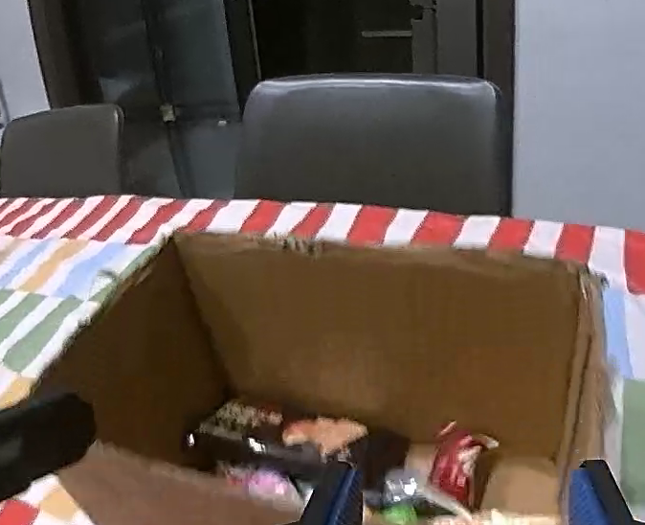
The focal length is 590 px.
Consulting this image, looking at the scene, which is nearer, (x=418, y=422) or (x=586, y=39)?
(x=418, y=422)

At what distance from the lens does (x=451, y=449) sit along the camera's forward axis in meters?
0.314

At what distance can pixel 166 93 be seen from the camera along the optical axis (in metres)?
1.839

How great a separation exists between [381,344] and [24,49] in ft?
6.729

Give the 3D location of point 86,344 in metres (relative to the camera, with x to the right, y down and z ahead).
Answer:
(-0.117, 0.037, 0.272)

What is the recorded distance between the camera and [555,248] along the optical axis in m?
0.533

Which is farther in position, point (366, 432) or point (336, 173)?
point (336, 173)

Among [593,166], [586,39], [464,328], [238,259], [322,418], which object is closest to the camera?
[464,328]

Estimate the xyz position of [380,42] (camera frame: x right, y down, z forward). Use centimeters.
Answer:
(29.0, -129.4, 331.1)

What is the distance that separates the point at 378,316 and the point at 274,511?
0.491 ft

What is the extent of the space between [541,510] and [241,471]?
17.8 cm

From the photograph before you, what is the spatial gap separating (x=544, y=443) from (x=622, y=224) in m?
1.163

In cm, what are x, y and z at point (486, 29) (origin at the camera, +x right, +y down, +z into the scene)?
(33.9, -52.4, 120.5)

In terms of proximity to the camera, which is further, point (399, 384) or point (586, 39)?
point (586, 39)

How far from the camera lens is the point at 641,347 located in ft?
1.307

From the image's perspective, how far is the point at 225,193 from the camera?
1.975 m

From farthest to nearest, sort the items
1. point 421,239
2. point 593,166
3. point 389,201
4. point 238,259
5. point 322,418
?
point 593,166 → point 389,201 → point 421,239 → point 322,418 → point 238,259

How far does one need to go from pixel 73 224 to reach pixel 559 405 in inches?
27.20

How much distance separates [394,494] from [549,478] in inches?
3.74

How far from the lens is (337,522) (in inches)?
3.90

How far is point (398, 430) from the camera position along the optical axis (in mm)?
352

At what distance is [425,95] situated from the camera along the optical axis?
2.341ft

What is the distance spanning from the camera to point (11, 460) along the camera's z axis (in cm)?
10.7
